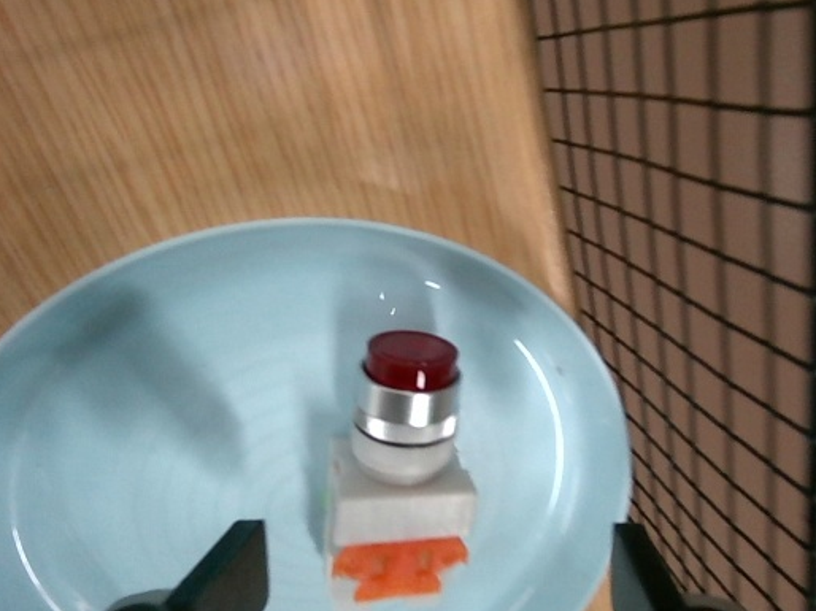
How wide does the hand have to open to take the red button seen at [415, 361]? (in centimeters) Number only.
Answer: 2.4
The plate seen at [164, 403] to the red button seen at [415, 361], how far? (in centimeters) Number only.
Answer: 6.9
